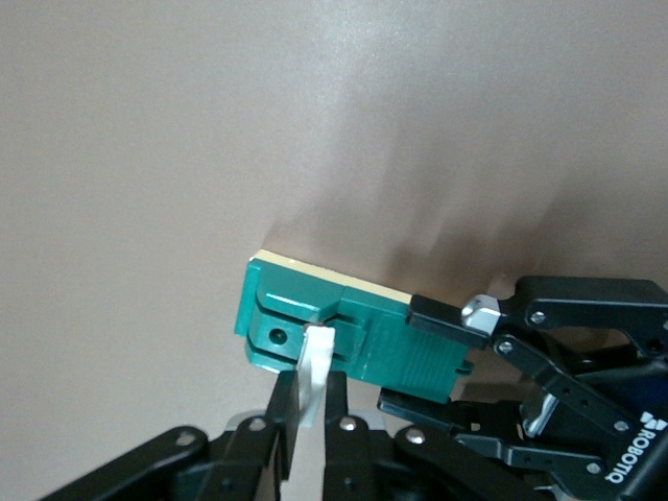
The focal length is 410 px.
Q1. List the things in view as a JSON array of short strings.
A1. ["teal plastic part with a cream edge", "white strip", "black gripper at the bottom", "black gripper at the right", "plain greyish-beige surface"]

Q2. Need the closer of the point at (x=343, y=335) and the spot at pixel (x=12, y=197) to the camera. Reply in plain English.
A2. Should be the point at (x=343, y=335).

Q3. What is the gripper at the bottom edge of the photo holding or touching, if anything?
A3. A small white strip

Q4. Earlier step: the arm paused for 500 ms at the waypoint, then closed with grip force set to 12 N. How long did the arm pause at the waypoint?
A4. 500 ms

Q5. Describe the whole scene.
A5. Two black robot grippers meet around a teal plastic part with a cream edge, over a plain greyish-beige surface. The one on the right has its jaws at one end of the part, while the one at the bottom has a white strip between its fingers. Soft shadows fall on the surface above the right gripper.

